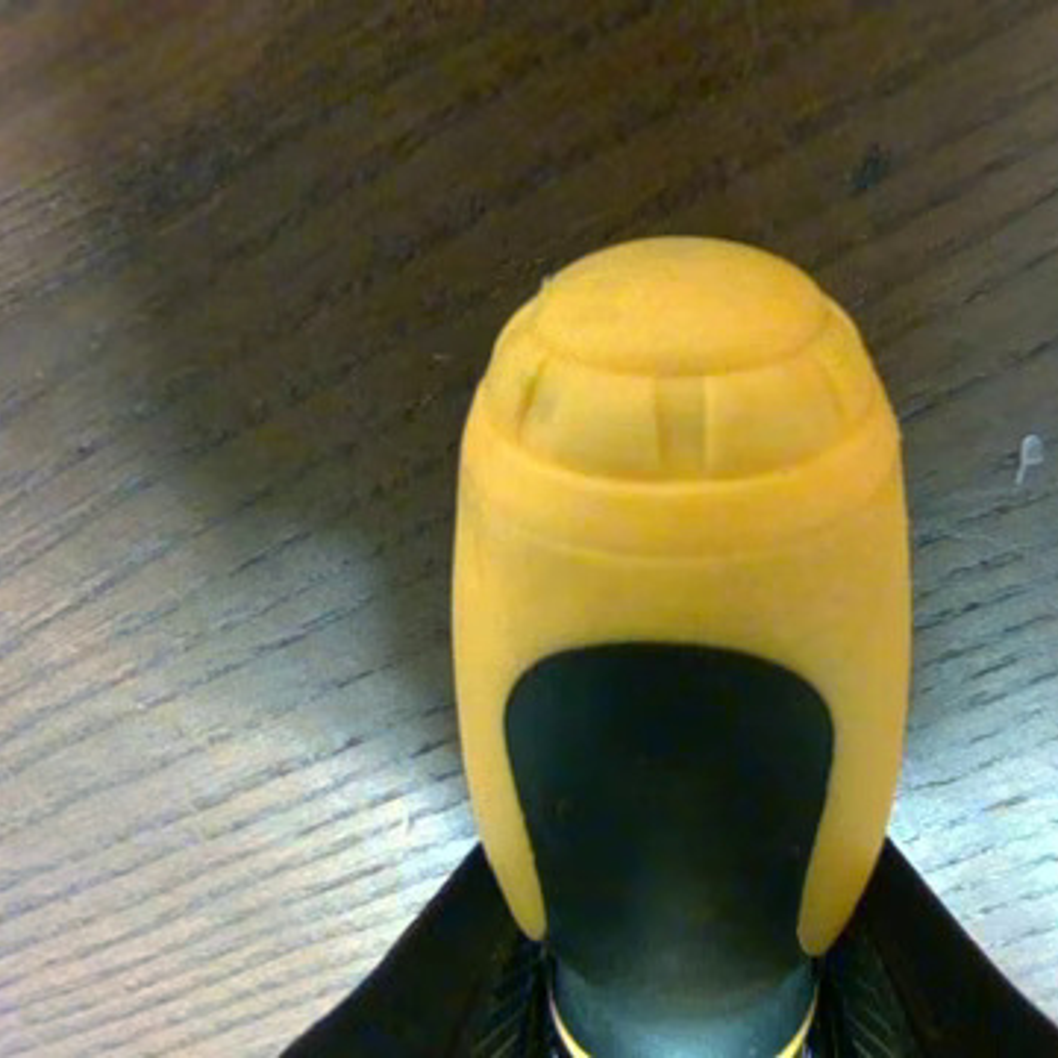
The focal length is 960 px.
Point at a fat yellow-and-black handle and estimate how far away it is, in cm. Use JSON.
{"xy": [683, 509], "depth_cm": 5.9}
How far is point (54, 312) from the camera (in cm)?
7.1
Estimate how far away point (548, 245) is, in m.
0.068
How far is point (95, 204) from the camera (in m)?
0.067
